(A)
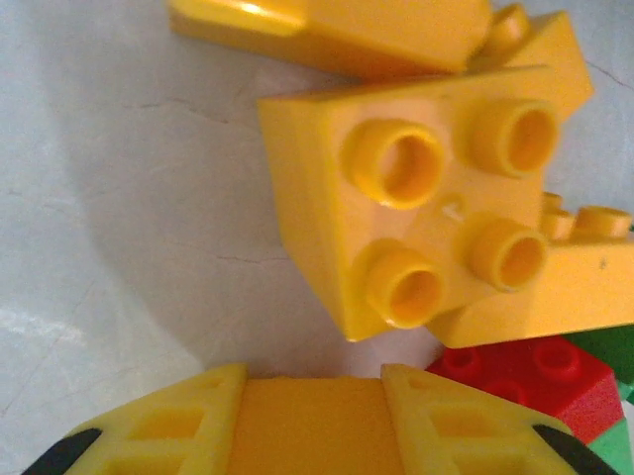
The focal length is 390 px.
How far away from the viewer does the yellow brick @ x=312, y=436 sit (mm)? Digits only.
67
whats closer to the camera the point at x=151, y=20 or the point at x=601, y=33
point at x=151, y=20
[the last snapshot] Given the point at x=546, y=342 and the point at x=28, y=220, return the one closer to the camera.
point at x=28, y=220
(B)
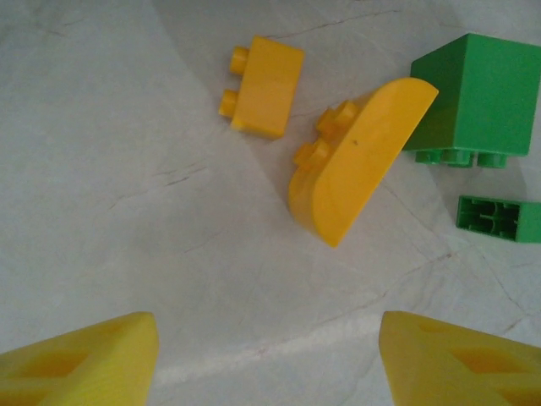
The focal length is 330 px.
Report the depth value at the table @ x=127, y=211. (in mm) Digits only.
127
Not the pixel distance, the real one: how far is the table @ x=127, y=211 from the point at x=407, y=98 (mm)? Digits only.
108
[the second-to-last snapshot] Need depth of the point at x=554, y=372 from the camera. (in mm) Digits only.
90
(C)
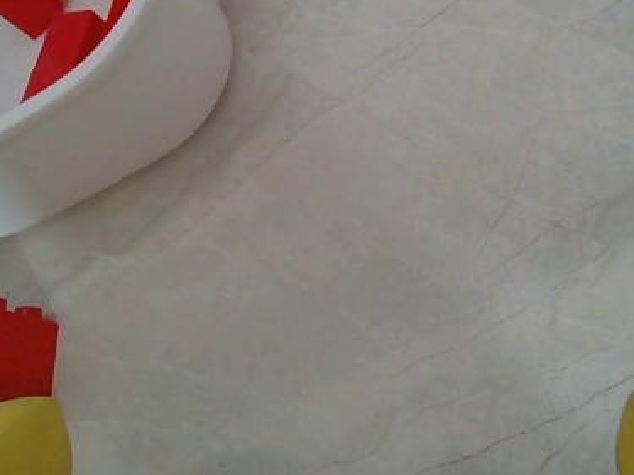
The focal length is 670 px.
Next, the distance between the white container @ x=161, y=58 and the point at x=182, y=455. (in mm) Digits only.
121
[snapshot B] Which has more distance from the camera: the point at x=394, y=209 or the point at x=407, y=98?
point at x=394, y=209
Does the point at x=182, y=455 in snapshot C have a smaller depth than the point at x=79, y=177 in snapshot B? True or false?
false
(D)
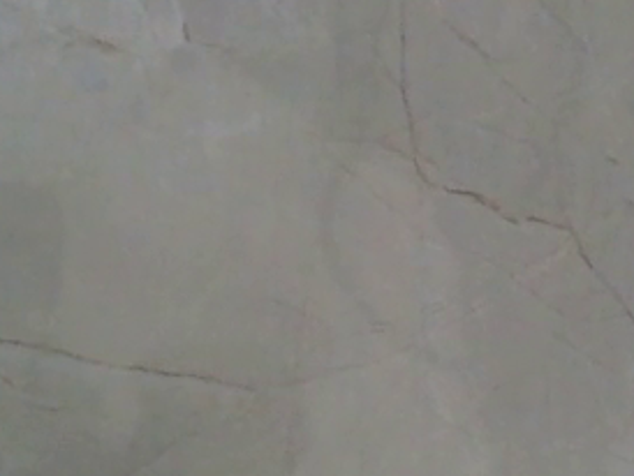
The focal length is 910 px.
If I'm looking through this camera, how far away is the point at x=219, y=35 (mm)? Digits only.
154
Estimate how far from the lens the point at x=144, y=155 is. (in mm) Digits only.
149
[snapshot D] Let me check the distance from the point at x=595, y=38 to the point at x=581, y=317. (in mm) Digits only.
57
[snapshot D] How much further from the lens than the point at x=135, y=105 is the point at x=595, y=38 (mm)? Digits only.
32
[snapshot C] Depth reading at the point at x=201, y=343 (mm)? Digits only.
217
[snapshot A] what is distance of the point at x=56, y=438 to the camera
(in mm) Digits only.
84
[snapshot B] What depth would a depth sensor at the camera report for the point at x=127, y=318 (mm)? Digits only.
85
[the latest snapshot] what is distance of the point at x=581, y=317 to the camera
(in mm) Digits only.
179
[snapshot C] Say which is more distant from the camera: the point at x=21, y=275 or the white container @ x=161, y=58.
point at x=21, y=275
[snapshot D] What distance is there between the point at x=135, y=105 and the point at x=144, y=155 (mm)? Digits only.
8
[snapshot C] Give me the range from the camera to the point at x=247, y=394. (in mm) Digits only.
205
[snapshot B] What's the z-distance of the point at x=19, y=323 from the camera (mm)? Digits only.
124
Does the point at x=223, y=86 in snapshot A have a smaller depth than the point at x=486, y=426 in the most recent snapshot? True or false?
true
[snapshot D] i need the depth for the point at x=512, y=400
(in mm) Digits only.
173
